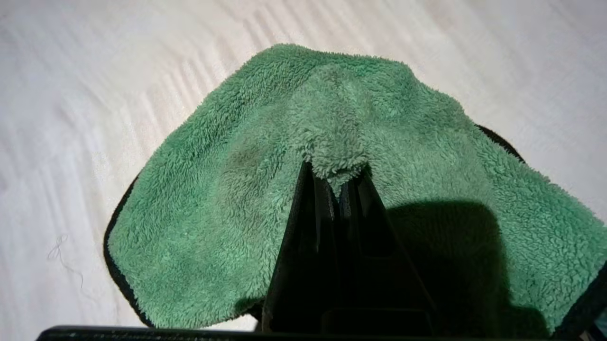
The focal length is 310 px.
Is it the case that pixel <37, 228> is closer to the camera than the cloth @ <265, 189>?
no
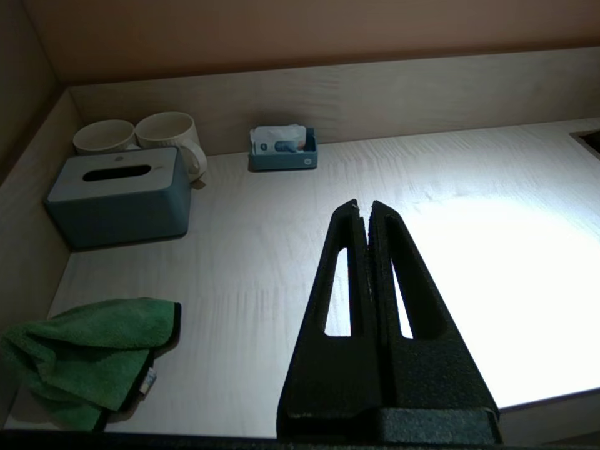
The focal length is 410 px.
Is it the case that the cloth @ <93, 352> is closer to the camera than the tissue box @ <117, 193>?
yes
